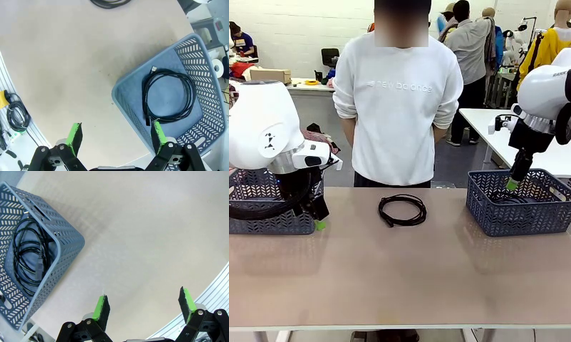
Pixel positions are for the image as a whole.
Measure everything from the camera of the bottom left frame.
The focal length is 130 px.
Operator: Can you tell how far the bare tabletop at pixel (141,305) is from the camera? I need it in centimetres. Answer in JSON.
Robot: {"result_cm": 30.4}
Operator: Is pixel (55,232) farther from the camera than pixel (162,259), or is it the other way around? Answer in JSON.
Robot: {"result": "pixel (162,259)"}
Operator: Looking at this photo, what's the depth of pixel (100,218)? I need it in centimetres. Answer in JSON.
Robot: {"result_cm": 27.1}
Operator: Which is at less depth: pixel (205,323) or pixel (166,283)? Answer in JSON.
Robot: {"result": "pixel (205,323)"}
